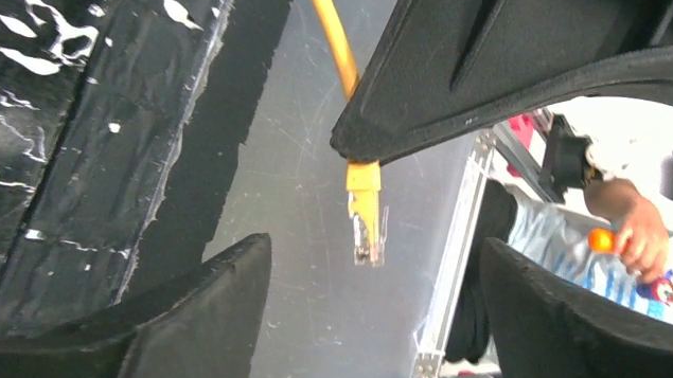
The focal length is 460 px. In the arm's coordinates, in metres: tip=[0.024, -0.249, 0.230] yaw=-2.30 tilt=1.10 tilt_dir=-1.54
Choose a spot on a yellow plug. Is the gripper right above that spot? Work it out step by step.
Yellow plug: at (361, 173)
Where the gripper would land: (74, 174)
Offset right in the image ~ -0.012 m (measured in the arm's xy plane; from this camera angle, the point appears right of the landing spot)
Offset up in the image ~ 0.025 m
Image right, in the arm's axes = (cos(yaw), sin(yaw)) = (cos(-2.30), sin(-2.30)) = (-0.666, -0.746)
Image up, in the arm's axes = (-sin(yaw), cos(yaw)) = (0.746, -0.666)
Move = offset right * image right + offset up * image up = -0.012 * (-0.666, -0.746) + 0.025 * (0.746, -0.666) = (0.027, -0.008) m
Goal = tip + move = (0.024, -0.249) + (0.027, -0.008) = (0.051, -0.257) m
Distance to move = sqrt(0.027**2 + (-0.008)**2) = 0.028 m
Lined up (within 0.02 m)? 0.028 >= 0.02, so no
